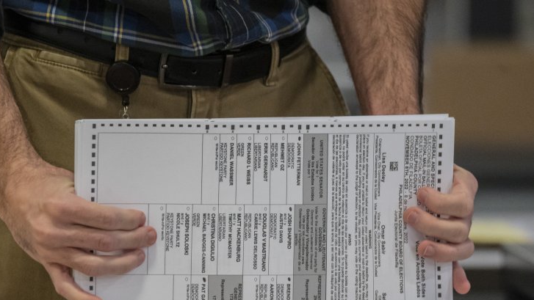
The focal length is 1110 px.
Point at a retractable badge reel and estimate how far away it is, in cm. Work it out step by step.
Location: (123, 82)
Edges: (120, 61), (127, 118)
Size in pixels = √((127 - 120)² + (118 - 61)²) = 57 px
Physical size ≈ 5.7 cm
Depth = focal length · physical size / size in pixels = 1110 · 5.7 / 57 = 111.0 cm
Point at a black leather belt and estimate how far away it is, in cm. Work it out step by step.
Location: (161, 63)
Edges: (6, 30), (269, 70)
Size in pixels = √((269 - 6)² + (70 - 30)²) = 266 px
Physical size ≈ 26.4 cm
Depth = focal length · physical size / size in pixels = 1110 · 26.4 / 266 = 110.2 cm
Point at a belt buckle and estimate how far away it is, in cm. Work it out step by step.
Location: (195, 86)
Edges: (157, 76), (230, 72)
Size in pixels = √((230 - 157)² + (76 - 72)²) = 73 px
Physical size ≈ 7.3 cm
Depth = focal length · physical size / size in pixels = 1110 · 7.3 / 73 = 111.0 cm
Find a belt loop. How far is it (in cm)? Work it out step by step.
Location: (273, 65)
Edges: (271, 86), (277, 41)
Size in pixels = √((277 - 271)² + (86 - 41)²) = 45 px
Physical size ≈ 4.7 cm
Depth = focal length · physical size / size in pixels = 1110 · 4.7 / 45 = 115.9 cm
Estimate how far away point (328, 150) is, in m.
0.98
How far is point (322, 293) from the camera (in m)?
0.98
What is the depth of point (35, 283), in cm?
112.0
